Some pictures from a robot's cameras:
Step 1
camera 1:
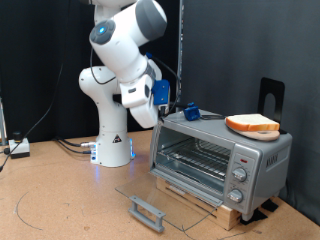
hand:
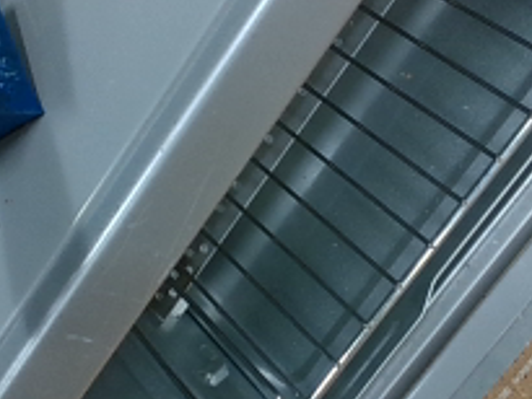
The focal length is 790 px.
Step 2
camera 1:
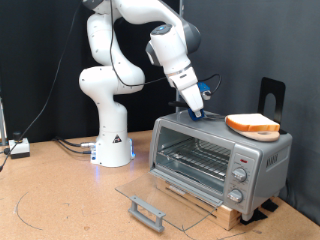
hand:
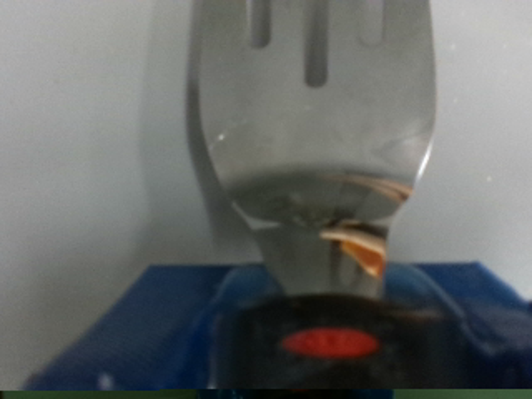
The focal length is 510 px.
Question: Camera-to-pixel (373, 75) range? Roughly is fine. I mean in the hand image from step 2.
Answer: 10 cm

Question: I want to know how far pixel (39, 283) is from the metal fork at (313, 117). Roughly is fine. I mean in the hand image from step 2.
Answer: 7 cm

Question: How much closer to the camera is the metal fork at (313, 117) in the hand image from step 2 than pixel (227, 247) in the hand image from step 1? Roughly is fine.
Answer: 29 cm

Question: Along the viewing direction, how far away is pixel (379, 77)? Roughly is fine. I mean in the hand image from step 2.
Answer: 10 cm

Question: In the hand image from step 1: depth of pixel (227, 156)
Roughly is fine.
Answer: 20 cm

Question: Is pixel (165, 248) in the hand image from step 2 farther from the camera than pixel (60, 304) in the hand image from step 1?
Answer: nope

